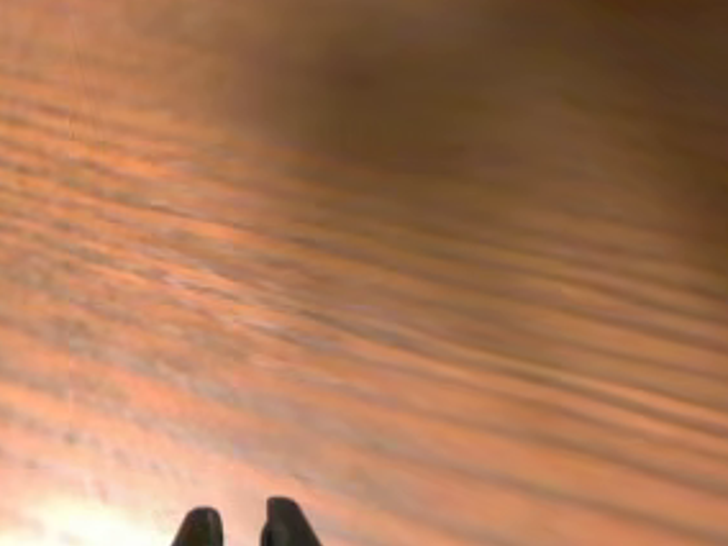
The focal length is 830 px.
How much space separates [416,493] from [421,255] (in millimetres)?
58

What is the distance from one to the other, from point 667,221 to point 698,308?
2.2 centimetres

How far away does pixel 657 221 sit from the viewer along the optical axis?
0.217 m

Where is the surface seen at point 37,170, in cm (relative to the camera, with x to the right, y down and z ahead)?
(-8.2, -2.6, 19.9)

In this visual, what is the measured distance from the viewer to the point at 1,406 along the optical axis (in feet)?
0.642

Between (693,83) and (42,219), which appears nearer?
(42,219)

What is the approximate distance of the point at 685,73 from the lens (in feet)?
0.720

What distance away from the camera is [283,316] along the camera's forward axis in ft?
0.674

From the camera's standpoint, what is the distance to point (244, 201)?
0.205 meters

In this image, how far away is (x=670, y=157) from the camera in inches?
8.59

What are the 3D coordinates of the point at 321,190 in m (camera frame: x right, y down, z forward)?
(-0.011, -0.020, 0.208)

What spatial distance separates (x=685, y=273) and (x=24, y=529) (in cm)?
17.4

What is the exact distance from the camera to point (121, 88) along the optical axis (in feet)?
0.666

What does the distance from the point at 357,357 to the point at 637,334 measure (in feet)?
0.223

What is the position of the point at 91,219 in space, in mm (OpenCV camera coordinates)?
(-68, -13, 201)

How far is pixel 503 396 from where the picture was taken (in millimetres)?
211

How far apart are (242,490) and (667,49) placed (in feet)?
0.496

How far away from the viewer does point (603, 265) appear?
21.5 centimetres

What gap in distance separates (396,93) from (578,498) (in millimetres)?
108
